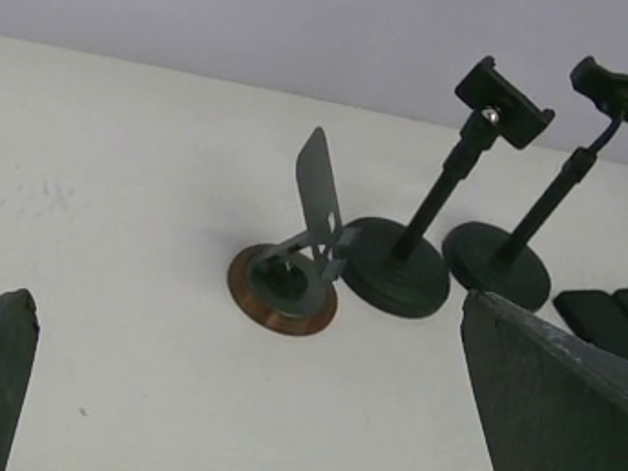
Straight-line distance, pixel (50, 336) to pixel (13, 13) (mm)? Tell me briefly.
The Euclidean distance from pixel (50, 336) to pixel (13, 13) measures 381 millimeters.

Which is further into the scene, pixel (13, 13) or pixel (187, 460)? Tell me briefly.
From the camera's viewpoint, the farther of pixel (13, 13) and pixel (187, 460) is pixel (13, 13).

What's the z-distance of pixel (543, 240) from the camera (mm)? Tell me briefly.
Pixel (543, 240) has a depth from the camera of 799 millimeters.

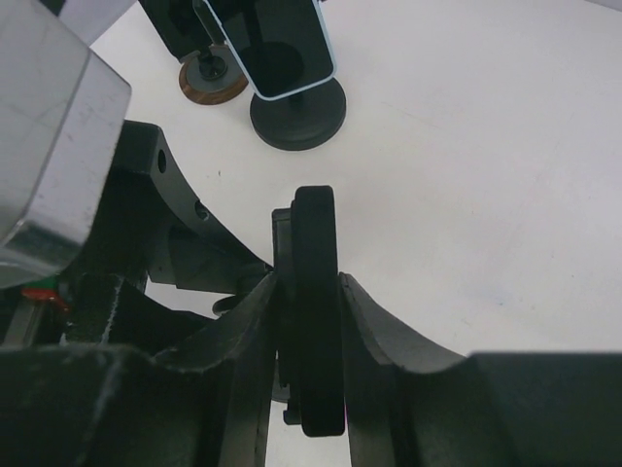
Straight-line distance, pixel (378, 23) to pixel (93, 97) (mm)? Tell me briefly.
The Euclidean distance from pixel (378, 23) to pixel (93, 97) measures 507 millimeters.

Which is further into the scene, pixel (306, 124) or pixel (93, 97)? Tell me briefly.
From the camera's viewpoint, the farther of pixel (306, 124) and pixel (93, 97) is pixel (306, 124).

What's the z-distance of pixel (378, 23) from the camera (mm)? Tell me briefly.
Pixel (378, 23) has a depth from the camera of 486 millimeters.

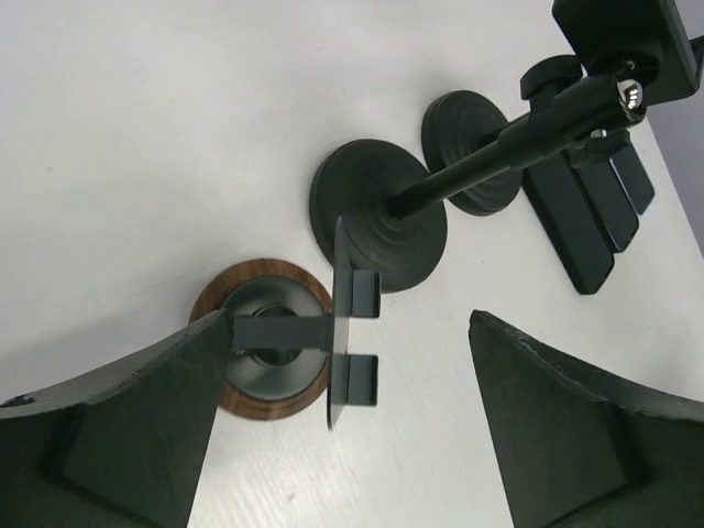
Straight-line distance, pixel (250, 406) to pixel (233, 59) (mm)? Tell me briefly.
The Euclidean distance from pixel (250, 406) to pixel (233, 59) measures 214 millimeters.

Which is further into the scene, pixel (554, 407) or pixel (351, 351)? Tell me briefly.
From the camera's viewpoint, the farther of pixel (554, 407) and pixel (351, 351) is pixel (351, 351).

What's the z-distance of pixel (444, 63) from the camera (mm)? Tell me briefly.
Pixel (444, 63) has a depth from the camera of 387 millimeters.

